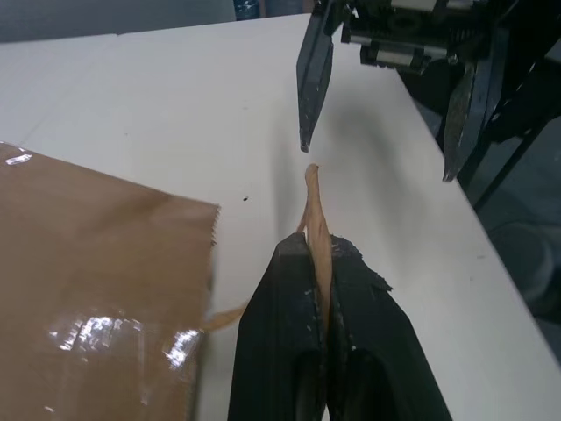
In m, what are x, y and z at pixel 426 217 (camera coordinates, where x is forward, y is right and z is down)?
(0.216, 0.091, 0.003)

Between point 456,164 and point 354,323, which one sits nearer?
point 354,323

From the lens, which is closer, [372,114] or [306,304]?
[306,304]

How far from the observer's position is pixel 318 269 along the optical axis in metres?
0.072

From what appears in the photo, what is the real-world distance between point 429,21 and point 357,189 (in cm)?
11.3

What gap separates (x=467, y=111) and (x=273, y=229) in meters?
0.124

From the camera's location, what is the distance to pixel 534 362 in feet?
0.496

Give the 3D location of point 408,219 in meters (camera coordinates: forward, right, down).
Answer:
(0.216, 0.080, 0.004)

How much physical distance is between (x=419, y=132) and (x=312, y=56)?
0.549 feet

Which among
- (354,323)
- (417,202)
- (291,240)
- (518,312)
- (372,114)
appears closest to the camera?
(354,323)

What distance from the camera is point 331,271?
0.233 feet

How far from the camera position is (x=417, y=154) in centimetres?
26.0

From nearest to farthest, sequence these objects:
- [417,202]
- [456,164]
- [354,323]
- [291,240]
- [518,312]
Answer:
1. [354,323]
2. [291,240]
3. [456,164]
4. [518,312]
5. [417,202]

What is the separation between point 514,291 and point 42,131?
0.411 meters

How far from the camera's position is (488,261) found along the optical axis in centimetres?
19.2

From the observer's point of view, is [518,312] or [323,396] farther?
[518,312]

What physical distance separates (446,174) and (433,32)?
6.7cm

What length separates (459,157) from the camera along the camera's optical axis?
13.0cm

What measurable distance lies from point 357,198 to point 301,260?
0.166m

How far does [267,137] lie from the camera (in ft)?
0.957

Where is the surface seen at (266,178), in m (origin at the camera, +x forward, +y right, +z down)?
(0.256, -0.011, -0.026)

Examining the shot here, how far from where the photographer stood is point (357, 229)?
214mm

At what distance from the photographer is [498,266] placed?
0.621 ft
